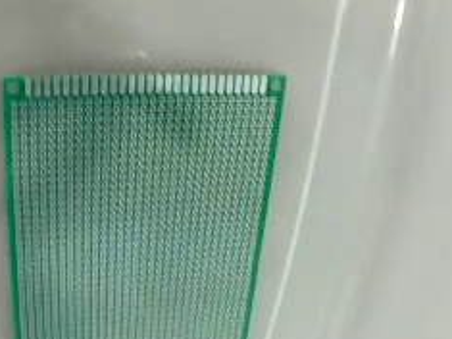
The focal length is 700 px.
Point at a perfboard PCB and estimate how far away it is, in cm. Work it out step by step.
Location: (145, 241)
Opposite edges: (10, 241), (262, 241)
Apparent size = 262 − 10 = 252 px
Real size ≈ 8.1 cm
Depth = focal length × real size / apparent size = 700 × 8.1 / 252 = 22.5 cm
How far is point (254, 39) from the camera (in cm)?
19.1
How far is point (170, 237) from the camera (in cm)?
22.0
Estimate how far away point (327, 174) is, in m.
0.220
